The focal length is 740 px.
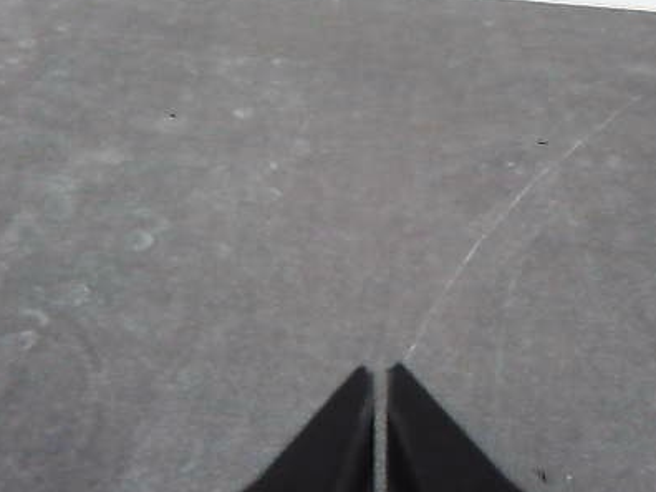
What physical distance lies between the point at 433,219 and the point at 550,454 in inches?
5.77

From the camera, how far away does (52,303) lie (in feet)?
1.012

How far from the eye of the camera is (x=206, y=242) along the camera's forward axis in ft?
1.145

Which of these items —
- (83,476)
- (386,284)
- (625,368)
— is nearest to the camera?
(83,476)

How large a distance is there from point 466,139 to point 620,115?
0.127m

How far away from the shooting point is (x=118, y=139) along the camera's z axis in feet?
1.373

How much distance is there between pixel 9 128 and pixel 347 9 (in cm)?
31.6

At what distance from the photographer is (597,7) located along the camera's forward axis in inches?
27.31

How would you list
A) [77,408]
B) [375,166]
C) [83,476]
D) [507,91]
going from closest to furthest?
[83,476]
[77,408]
[375,166]
[507,91]

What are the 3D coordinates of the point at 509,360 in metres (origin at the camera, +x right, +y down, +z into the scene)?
(0.073, 0.046, 0.300)

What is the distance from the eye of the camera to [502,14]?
659 mm

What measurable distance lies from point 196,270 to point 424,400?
23.5 centimetres

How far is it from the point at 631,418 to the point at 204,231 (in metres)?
0.202

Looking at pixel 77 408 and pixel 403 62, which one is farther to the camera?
pixel 403 62

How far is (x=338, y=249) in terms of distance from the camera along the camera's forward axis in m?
0.353

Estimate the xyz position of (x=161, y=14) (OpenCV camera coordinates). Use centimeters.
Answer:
(-12.9, -18.0, 58.2)

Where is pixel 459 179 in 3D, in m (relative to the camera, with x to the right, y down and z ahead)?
(0.074, -0.037, 0.414)

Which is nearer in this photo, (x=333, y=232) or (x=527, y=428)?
(x=527, y=428)

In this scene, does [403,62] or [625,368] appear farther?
[403,62]

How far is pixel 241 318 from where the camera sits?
1.015 feet

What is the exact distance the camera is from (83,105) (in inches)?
17.67

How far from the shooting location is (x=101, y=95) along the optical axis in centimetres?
46.3

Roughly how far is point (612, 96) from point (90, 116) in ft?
1.164
